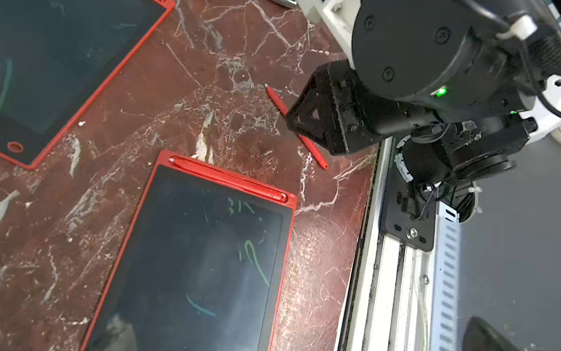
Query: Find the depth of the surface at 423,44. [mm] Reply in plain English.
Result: The surface at 423,44 is at a depth of 134 mm.
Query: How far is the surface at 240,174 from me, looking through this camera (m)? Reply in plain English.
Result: From the viewpoint of this photo, the surface at 240,174 is 0.343 m away.
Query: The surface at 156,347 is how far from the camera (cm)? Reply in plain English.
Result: From the viewpoint of this photo, the surface at 156,347 is 27.8 cm away.
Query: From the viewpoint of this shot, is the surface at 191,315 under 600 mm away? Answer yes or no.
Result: Yes
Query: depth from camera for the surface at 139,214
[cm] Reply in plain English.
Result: The depth of the surface at 139,214 is 30.0 cm.
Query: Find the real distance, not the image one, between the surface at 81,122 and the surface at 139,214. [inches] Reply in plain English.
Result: Straight-line distance, the surface at 81,122 to the surface at 139,214: 3.8 in.
